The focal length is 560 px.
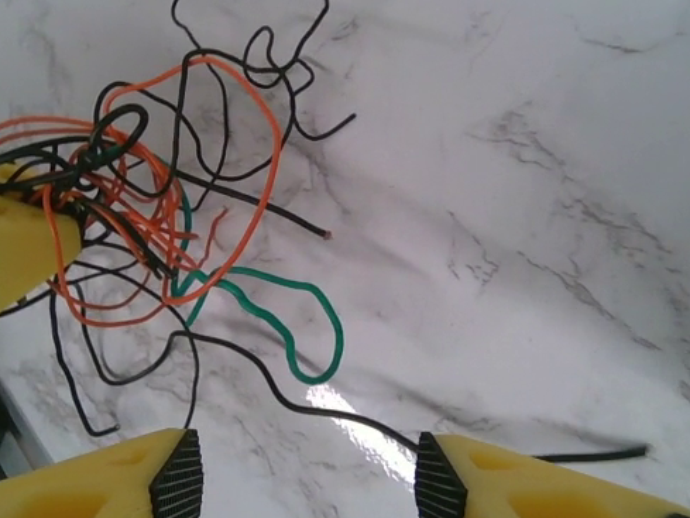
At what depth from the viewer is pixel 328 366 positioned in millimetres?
217

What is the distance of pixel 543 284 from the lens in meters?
0.18

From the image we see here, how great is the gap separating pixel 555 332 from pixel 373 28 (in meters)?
0.14

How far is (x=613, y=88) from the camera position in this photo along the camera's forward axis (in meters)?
0.17

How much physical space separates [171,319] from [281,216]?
0.08 m

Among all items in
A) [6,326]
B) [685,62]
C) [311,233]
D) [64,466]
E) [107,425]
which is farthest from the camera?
[6,326]

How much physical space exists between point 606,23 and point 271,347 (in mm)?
168

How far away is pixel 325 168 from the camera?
229 millimetres

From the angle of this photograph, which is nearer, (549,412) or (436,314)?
(549,412)

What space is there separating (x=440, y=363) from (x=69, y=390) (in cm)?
22.3

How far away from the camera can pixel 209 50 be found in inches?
10.63

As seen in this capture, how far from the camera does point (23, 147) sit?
0.18 m

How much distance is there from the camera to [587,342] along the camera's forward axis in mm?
171

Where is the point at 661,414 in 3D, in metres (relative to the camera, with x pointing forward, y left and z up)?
(0.159, -0.086, -0.043)

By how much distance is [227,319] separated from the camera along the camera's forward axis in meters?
0.25

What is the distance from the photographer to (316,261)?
0.23 metres

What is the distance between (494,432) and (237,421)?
110mm

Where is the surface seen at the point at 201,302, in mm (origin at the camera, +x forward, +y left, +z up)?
(256, 67, -20)

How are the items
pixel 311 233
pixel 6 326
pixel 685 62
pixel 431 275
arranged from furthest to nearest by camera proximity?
pixel 6 326, pixel 311 233, pixel 431 275, pixel 685 62

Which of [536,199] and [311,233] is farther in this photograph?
[311,233]

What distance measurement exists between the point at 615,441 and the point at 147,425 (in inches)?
8.06

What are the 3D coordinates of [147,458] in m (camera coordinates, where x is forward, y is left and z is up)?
(0.078, 0.028, -0.028)

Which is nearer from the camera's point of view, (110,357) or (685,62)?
(685,62)
